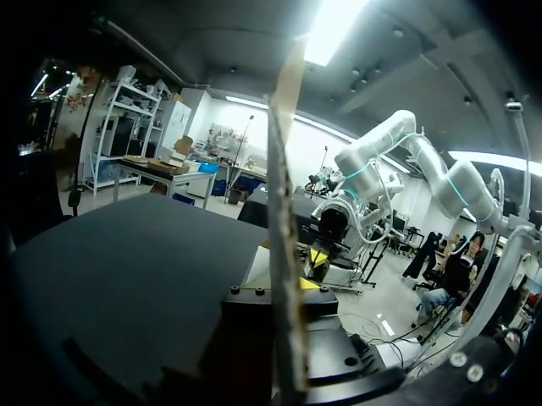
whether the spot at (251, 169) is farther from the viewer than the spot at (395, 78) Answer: yes
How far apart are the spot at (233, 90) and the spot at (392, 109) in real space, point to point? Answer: 12.6 feet
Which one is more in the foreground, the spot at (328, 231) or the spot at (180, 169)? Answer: the spot at (328, 231)
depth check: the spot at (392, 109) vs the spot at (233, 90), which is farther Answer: the spot at (233, 90)
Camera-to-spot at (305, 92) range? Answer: 12.5 feet
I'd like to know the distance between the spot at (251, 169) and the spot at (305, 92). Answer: 8.0 feet
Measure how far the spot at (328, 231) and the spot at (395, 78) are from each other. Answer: 8.8 feet
